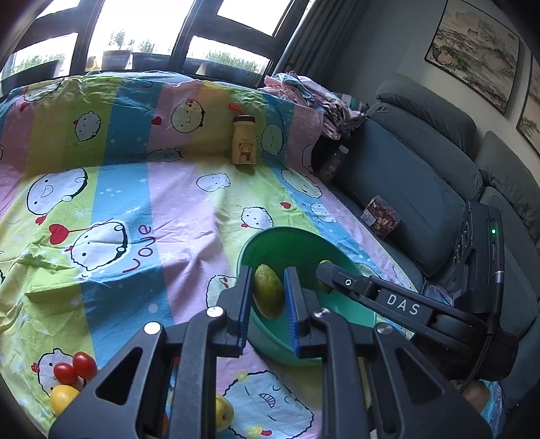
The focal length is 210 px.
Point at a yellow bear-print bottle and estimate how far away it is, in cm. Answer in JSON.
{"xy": [244, 147], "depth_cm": 51.5}
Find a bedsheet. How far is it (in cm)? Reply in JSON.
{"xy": [128, 214], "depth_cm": 28.2}
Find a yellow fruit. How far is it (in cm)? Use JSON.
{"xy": [269, 296], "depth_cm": 11.1}
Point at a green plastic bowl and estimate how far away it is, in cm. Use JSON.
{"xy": [278, 247], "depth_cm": 31.9}
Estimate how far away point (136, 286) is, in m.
0.205
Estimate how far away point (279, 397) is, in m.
0.158
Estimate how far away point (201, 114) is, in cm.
47.1
